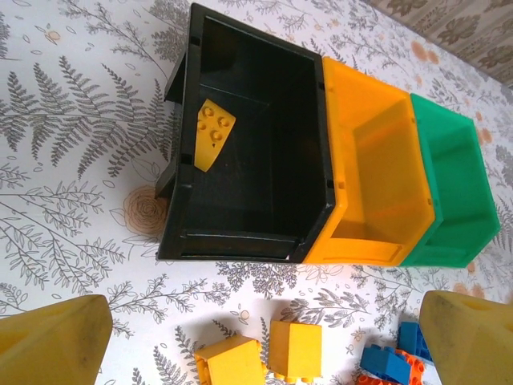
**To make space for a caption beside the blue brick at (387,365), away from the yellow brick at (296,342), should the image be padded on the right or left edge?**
right

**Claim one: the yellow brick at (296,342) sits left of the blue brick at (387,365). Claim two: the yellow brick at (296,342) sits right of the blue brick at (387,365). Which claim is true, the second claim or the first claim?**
the first claim

